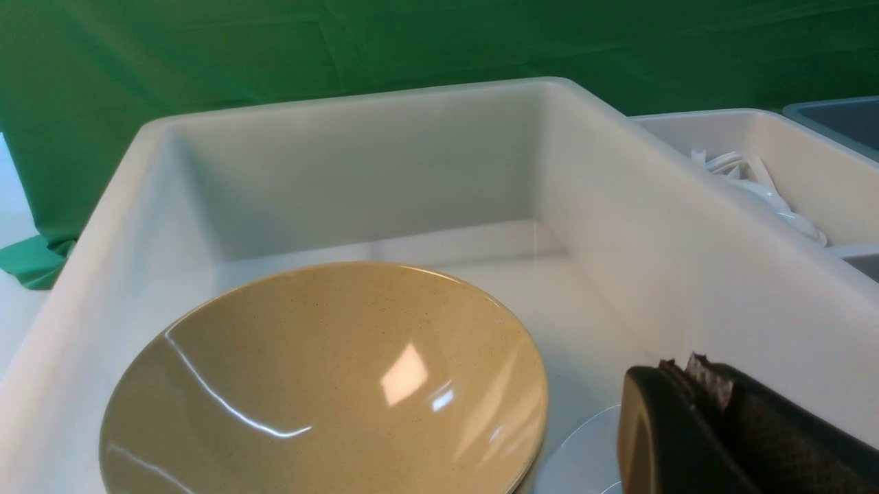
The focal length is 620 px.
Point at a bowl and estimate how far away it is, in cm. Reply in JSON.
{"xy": [329, 383], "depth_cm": 41.3}
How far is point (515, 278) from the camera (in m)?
0.57
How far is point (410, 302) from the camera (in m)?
0.43
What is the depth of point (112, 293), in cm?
36.0
